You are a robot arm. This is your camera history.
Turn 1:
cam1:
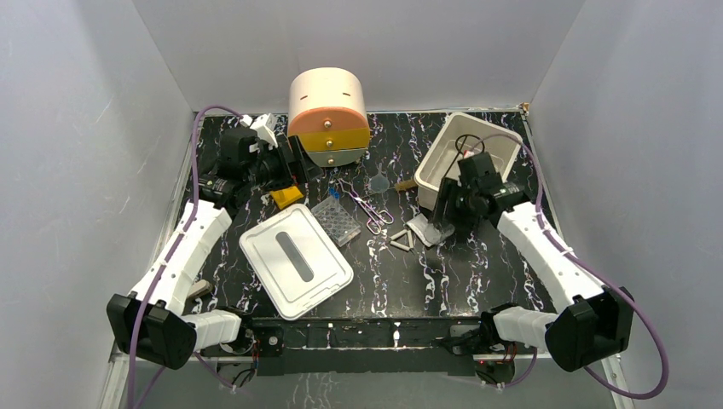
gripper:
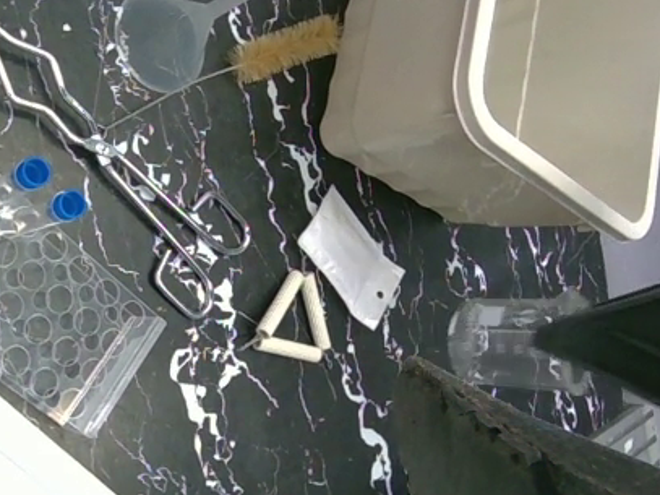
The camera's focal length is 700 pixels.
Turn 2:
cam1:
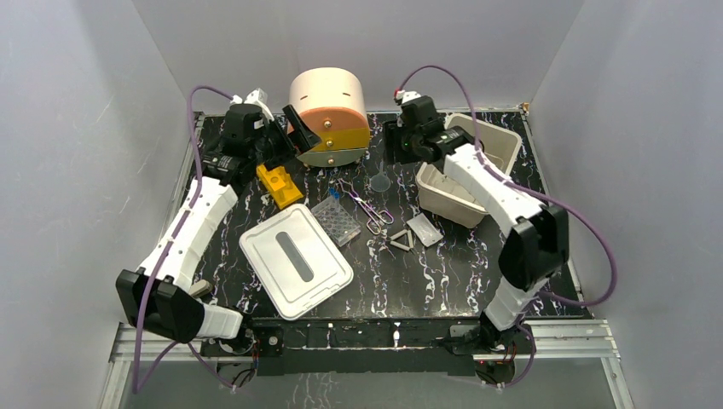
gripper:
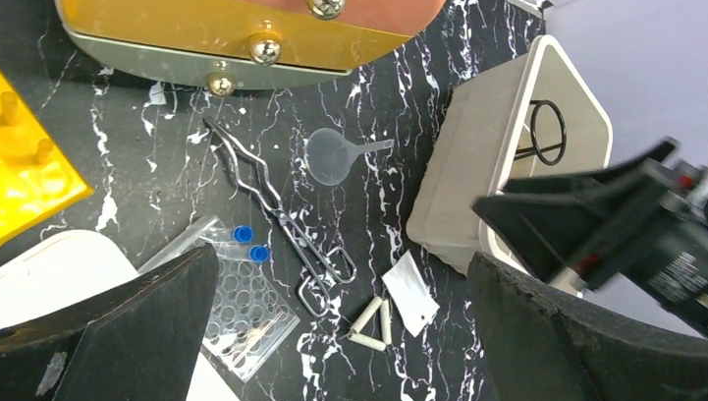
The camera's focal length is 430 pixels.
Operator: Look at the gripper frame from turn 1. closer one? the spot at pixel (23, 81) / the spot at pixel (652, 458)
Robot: spot at pixel (23, 81)
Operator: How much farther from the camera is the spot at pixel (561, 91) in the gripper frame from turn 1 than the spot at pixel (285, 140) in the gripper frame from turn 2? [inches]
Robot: 6.1
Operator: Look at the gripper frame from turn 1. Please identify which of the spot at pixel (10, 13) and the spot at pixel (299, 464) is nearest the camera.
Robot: spot at pixel (10, 13)
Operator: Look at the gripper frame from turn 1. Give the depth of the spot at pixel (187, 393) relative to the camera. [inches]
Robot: 16.6
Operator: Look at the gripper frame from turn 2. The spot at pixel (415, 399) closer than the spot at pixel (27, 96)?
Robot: Nope.
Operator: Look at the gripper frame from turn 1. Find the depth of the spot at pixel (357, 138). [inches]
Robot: 18.9
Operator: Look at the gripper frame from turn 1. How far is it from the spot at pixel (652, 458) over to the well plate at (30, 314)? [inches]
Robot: 29.0
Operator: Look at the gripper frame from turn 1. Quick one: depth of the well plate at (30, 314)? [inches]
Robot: 13.7
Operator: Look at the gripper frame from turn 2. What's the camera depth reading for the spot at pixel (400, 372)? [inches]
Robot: 20.9
